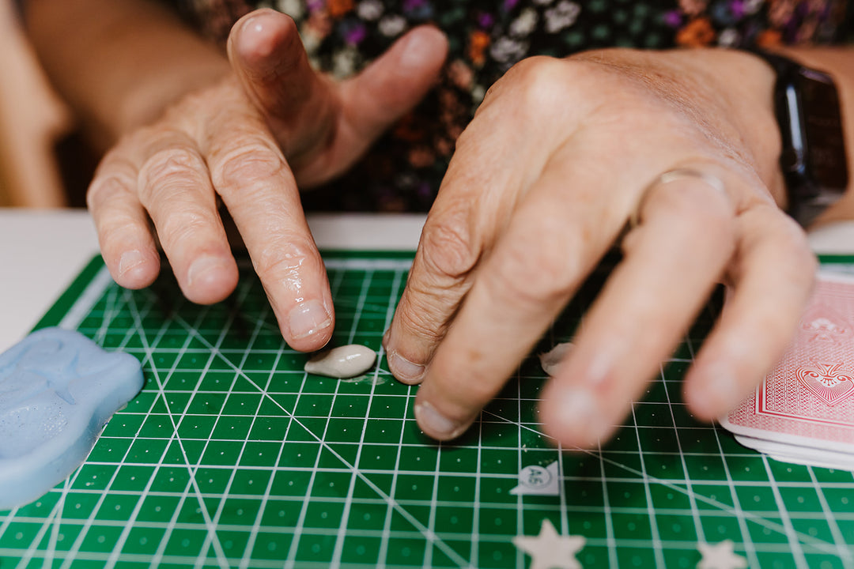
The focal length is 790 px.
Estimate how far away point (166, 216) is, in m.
0.186
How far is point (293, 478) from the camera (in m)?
0.172
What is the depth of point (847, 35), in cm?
28.9
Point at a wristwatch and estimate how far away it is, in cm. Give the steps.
Location: (808, 137)
Edge pixels: (794, 61), (820, 212)
Size in the image = √((820 - 794)² + (212 - 61)²) = 153 px
True size ≈ 4.3 cm
Depth = focal length × true size / size in the image = 790 × 4.3 / 153 = 22.2 cm
